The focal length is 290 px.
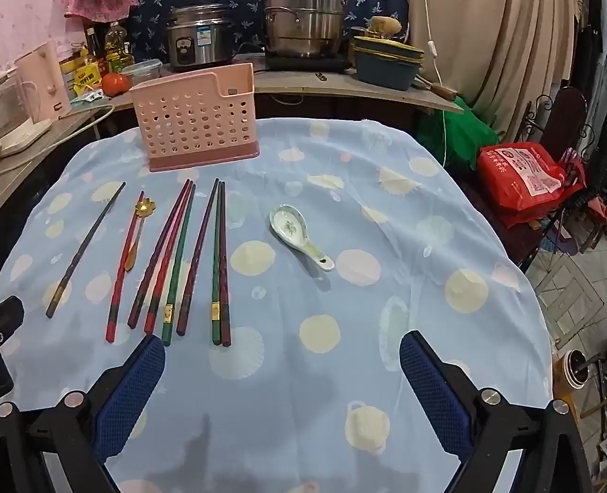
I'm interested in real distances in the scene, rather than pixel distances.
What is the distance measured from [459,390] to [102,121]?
1.038 metres

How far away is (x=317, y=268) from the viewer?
28.8 centimetres

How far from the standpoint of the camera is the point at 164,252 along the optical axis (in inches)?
11.69

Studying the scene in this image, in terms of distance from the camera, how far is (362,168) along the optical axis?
411 mm

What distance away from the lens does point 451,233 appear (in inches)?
12.64

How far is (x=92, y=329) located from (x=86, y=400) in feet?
0.730

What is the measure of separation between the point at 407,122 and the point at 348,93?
11.42 inches

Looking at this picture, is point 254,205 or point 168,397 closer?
point 168,397

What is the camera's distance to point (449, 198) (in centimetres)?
35.4

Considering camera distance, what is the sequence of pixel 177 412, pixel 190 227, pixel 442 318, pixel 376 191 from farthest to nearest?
pixel 376 191
pixel 190 227
pixel 442 318
pixel 177 412

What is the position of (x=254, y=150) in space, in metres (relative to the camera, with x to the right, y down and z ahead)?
(-0.076, -0.153, 0.441)

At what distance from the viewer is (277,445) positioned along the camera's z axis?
171 mm

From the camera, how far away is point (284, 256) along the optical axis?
0.299m

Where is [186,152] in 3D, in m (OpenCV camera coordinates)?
(-0.180, -0.148, 0.411)

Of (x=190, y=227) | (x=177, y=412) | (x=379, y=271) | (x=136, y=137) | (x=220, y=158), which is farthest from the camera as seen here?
(x=136, y=137)

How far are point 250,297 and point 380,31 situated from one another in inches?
41.37

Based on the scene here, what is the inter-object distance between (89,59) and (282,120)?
0.854 metres

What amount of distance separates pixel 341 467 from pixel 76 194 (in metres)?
0.525

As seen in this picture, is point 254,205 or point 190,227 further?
point 254,205

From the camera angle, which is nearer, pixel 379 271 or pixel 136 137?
pixel 379 271

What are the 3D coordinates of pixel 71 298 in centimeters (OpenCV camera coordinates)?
(-25.6, 5.6, 24.2)

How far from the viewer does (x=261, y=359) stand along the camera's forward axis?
22.0cm

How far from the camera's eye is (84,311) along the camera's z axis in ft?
0.767
